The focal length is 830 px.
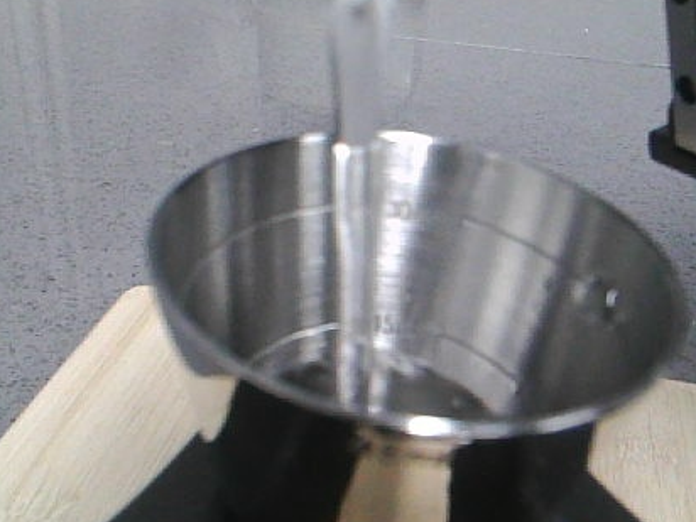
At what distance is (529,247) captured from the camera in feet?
0.31

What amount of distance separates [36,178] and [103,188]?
0.04 metres

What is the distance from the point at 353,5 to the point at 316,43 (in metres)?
0.66

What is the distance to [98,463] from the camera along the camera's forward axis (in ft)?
0.89

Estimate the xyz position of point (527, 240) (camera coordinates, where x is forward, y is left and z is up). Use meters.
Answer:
(0.095, -0.021, 0.002)

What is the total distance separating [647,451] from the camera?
0.945ft

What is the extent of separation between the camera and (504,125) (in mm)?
579

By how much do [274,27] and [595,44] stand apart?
0.30 meters

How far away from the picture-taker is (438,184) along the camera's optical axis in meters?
0.10

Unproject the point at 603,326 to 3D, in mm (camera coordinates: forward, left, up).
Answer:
(87, -27, -7)

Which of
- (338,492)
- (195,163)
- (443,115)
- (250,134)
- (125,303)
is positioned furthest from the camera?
(443,115)

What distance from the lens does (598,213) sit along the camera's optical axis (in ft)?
0.29

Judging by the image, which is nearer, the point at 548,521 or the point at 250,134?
the point at 548,521

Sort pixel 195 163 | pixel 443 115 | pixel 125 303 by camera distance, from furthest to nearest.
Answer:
pixel 443 115, pixel 195 163, pixel 125 303

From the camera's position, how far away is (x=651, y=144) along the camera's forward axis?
130 mm

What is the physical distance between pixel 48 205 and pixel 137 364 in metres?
0.17

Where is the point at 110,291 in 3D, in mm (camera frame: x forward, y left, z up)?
(383, 107, -13)

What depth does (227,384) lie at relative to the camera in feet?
0.20

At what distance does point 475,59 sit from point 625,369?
0.66 meters

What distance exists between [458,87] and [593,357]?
0.58m

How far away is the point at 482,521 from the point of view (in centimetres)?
7.4

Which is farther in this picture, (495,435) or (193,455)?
(193,455)

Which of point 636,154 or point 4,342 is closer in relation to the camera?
point 4,342
